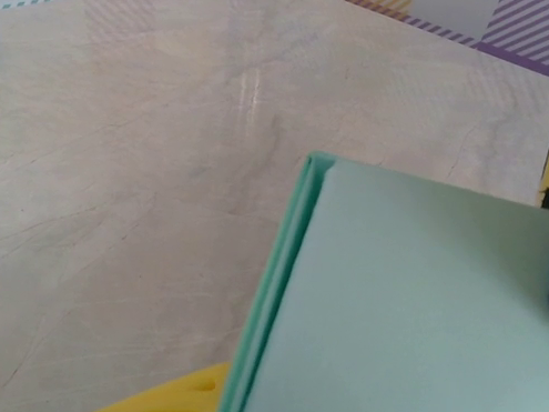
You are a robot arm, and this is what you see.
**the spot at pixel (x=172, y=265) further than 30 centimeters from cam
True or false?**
False.

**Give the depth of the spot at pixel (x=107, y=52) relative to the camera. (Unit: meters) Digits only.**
0.307

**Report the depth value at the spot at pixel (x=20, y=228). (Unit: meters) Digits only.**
0.176

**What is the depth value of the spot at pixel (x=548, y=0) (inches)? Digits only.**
16.3

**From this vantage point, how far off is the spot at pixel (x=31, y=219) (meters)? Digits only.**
0.181

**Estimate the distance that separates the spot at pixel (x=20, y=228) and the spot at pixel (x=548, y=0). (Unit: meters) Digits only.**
0.476

